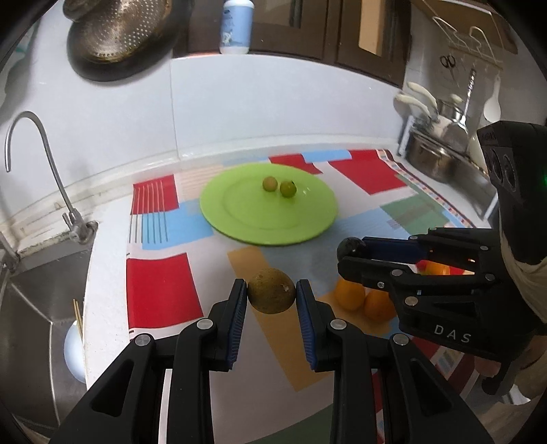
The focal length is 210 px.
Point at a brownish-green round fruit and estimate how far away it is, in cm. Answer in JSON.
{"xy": [270, 290], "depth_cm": 10.6}
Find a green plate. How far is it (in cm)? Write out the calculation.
Location: (234, 202)
Edges: (200, 204), (336, 204)
Apparent size = 336 - 200 = 136 px
Physical size ≈ 21.4 cm
Depth = focal length * physical size / apparent size = 210 * 21.4 / 136 = 33.0 cm
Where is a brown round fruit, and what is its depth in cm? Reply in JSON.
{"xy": [268, 184], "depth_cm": 35.2}
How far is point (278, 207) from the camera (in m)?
0.33
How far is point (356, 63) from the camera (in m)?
0.42
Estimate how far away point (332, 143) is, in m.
0.50
